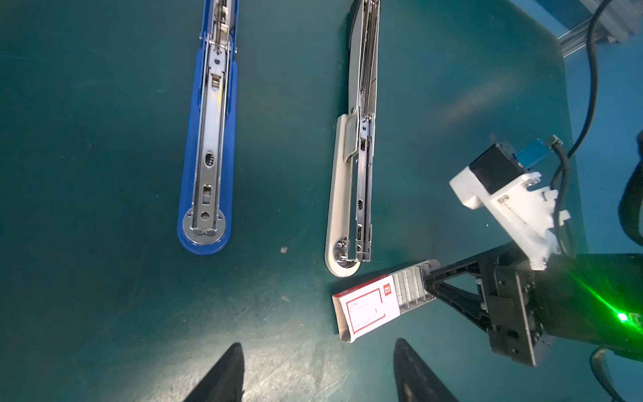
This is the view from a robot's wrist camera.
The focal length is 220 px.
Does the distance from the fingertips to the blue stapler near [209, 167], in a straight line, come to more than 7cm?
Answer: Yep
Determine whether the beige stapler near [351, 195] lies to the right or left of the gripper in image coordinates.
Answer: Right
